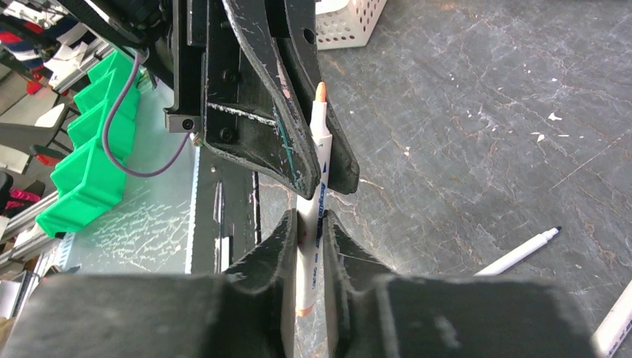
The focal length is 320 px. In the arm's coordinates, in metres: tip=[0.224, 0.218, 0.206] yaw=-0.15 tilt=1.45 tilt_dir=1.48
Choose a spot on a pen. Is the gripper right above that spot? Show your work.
Pen: pixel (310, 208)
Going straight down, the gripper lands at: (409, 296)
Error right in the picture ≈ 0.007 m (measured parallel to the ground, though from here the point appears left of the landing spot)
Error up in the picture ≈ -0.003 m
Picture right, in the arm's axes = (cos(yaw), sin(yaw)) = (cos(-0.15), sin(-0.15)) = (0.989, -0.149)
Picture up, in the arm's axes = (-sin(yaw), cos(yaw)) = (0.149, 0.989)
Move = error right × picture right + error up × picture up = 0.007 × (0.989, -0.149) + (-0.003) × (0.149, 0.989) = (0.006, -0.004) m
Goal = tip + move = (0.224, 0.218) + (0.006, -0.004) = (0.230, 0.214) m
Distance to move = √(0.006² + (-0.004)²) = 0.007 m
Lined up (within 0.02 m)? 0.007 < 0.02, so yes
